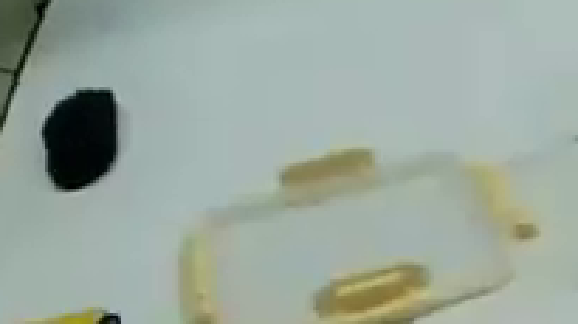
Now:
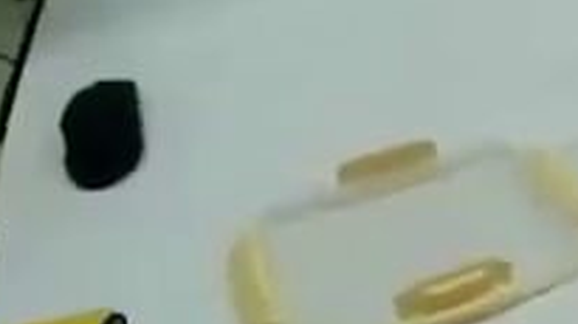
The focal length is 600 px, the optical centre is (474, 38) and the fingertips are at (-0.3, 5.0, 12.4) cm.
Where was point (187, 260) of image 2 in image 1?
[146, 256]
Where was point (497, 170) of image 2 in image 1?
[437, 180]
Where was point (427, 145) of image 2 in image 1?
[364, 153]
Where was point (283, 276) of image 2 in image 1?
[224, 272]
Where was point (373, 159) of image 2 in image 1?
[312, 165]
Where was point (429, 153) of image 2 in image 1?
[368, 162]
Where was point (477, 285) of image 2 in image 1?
[391, 289]
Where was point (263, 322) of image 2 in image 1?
[201, 313]
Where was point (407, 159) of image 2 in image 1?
[345, 166]
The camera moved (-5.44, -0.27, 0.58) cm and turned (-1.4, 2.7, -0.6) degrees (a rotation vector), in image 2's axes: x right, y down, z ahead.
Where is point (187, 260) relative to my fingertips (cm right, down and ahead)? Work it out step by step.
In image 1: (146, 256)
Lens distortion: too large to triangulate
Depth by eye ≈ 29.8 cm
Right of the camera ≈ -16.4 cm
Down from the camera ≈ 12.7 cm
Offset = (right, down, depth) - fingertips = (-16.4, 12.7, 29.8) - (-0.3, 5.0, 12.4) = (-16.1, 7.7, 17.4) cm
Between the fingers? no
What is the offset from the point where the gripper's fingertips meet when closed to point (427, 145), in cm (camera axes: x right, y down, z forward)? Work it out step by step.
In image 1: (364, 153)
Lens distortion: small
Corrected for the turn = (364, 153) rotated by (1.4, -2.7, 0.6) degrees = (334, 138)
Disparity in x = 334 - 427 = -93 px
Pixels from centre = 334 - 474 = -140 px
Depth = (focal length · move right - pixels from centre · move ahead) / disparity = (600 · (-5.44) - (-140) · 0.58) / (-93) = (-3264 - (-81.2)) / (-93) = -3182.8 / (-93) = 34.2 cm
Right of the camera = (x - centre x) · depth / focal length = (427 - 474) · 34.2 / 600 = -2.7 cm
Down from the camera = (y - centre y) · depth / focal length = (145 - 38) · 34.2 / 600 = 6.1 cm
Offset = (right, down, depth) - fingertips = (-2.7, 6.1, 34.2) - (-0.3, 5.0, 12.4) = (-2.4, 1.1, 21.8) cm
Between the fingers? no
